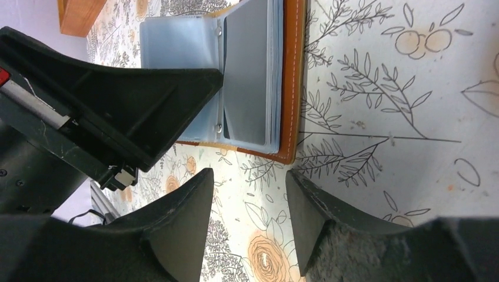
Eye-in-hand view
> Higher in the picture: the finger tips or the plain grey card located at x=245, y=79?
the plain grey card located at x=245, y=79
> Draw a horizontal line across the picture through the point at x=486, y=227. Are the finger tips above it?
yes
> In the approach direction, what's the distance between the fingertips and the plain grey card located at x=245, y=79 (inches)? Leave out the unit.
2.1
